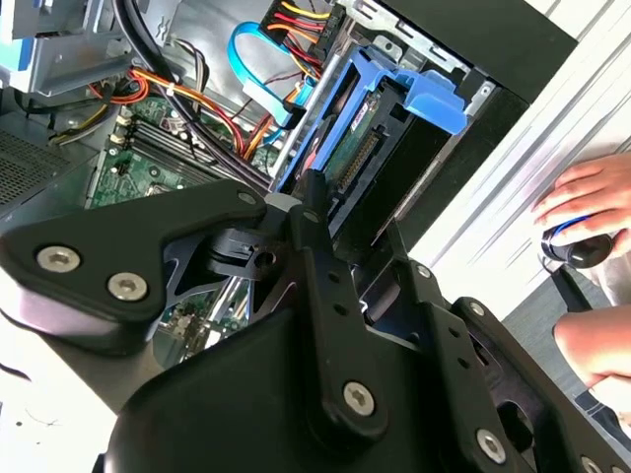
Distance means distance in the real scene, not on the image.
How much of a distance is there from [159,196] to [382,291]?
0.247 ft

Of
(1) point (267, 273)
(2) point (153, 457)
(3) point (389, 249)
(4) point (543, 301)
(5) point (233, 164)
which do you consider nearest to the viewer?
(2) point (153, 457)

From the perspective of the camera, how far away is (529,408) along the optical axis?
0.094 metres

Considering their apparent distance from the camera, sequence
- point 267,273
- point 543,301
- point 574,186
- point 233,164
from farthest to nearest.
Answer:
point 543,301 > point 574,186 > point 233,164 > point 267,273

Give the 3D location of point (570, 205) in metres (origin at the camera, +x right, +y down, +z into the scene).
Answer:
(0.257, -0.029, 0.388)

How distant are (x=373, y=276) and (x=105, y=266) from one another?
0.089 metres

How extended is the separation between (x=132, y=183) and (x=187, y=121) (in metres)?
0.138

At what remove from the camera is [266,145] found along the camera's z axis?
1.166 feet

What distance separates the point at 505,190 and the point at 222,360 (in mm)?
427

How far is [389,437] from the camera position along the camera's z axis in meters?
0.068

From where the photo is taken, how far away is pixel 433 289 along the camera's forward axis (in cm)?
11.8

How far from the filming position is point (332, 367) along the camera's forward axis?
0.221 ft

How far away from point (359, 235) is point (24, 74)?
21.8 cm

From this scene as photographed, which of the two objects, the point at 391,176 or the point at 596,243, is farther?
the point at 596,243

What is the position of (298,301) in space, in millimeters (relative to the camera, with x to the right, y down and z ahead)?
(-4, 15, 87)

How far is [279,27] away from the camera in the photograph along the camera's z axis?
212 millimetres

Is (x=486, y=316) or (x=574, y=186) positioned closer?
(x=486, y=316)

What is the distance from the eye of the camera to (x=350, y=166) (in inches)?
5.32

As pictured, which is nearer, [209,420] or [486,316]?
[209,420]

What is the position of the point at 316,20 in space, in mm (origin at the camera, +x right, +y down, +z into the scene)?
(1, -109, 197)

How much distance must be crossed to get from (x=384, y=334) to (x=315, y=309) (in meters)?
0.024

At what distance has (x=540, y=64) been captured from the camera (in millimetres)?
199

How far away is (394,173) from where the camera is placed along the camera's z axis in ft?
0.427
